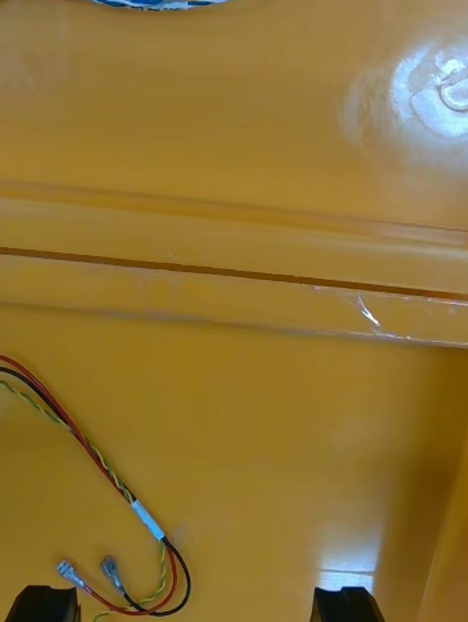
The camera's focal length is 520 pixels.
* **sensor-to-surface at (115, 490) distance:** 245 mm
* **estimated 3D distance, the surface at (429, 480) to the surface at (251, 194):** 162 mm
* **which nearer the surface at (167, 156) or the surface at (123, 527):** the surface at (167, 156)
* **the surface at (429, 480) z-depth:** 256 mm
